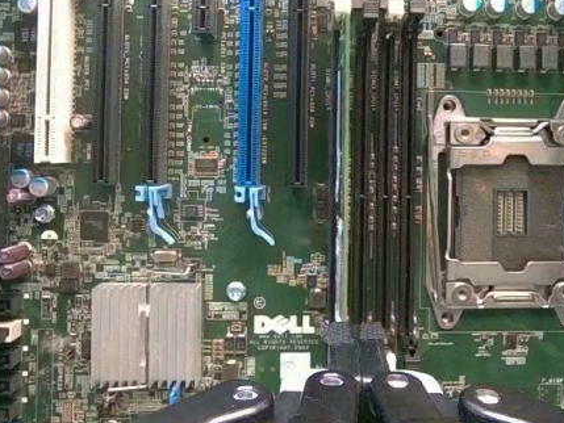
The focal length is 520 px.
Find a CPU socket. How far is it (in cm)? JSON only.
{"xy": [510, 193], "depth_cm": 23.3}
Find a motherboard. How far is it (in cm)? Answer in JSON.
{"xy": [289, 114], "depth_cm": 22.8}
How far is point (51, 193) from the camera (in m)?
0.22
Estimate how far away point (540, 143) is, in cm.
22.9
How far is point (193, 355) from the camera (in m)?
0.22
